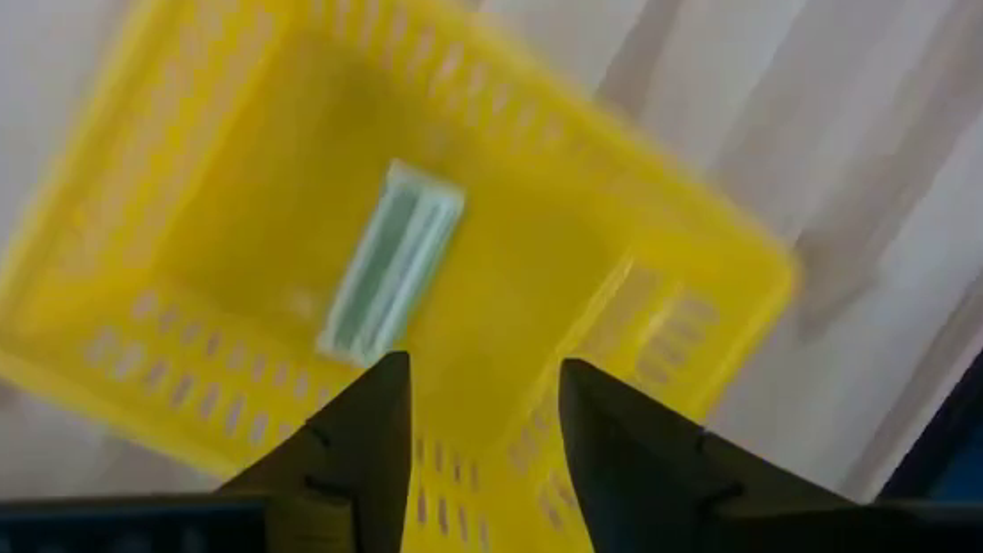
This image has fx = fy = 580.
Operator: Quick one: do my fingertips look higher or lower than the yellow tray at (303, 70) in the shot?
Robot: Lower.
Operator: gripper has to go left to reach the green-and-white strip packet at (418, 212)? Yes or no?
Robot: Yes.
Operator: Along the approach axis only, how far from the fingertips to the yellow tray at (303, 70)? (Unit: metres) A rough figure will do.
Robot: 0.07 m.
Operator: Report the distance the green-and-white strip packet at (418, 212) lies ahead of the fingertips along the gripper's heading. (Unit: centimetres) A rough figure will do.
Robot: 7 cm.
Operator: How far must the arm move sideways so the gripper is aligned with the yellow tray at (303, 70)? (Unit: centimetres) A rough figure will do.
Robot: Left 5 cm.
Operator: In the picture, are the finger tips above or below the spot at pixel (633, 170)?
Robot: Below.
